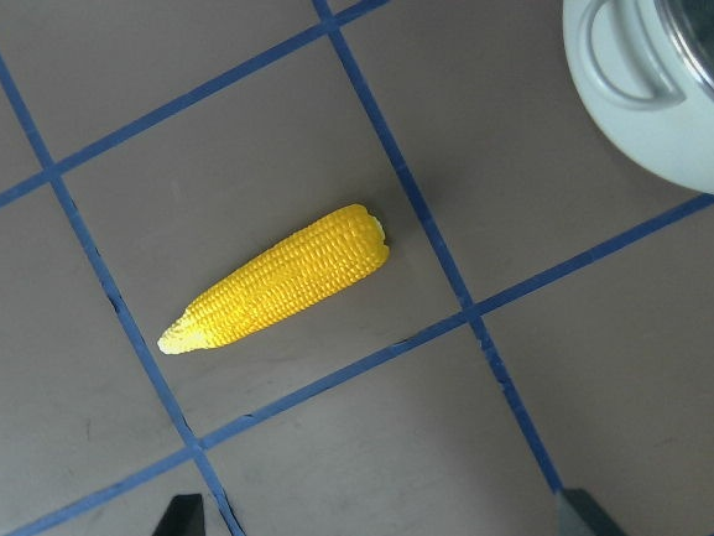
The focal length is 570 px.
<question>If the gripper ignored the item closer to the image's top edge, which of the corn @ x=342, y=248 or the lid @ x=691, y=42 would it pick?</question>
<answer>The corn.</answer>
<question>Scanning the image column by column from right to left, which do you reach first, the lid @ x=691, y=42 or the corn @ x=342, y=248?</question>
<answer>The lid.</answer>
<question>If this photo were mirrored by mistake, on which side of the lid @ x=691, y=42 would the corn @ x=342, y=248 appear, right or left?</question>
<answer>Right.</answer>
